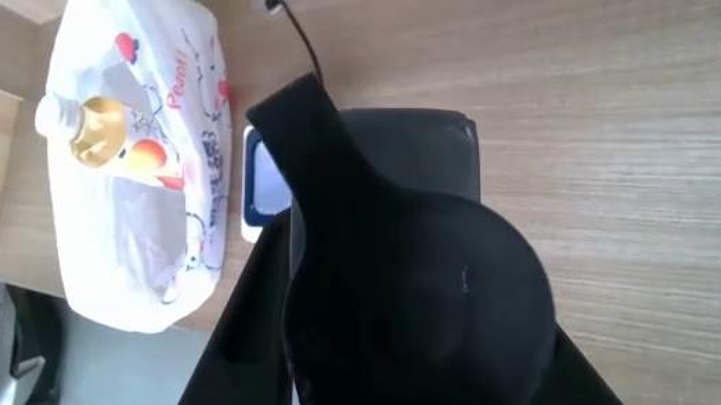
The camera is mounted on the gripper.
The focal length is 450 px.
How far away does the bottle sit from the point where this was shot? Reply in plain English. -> Approximately 16.2 in.
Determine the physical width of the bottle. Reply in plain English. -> About 2.6 in.
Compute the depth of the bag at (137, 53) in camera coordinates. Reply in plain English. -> Around 17.3 in.
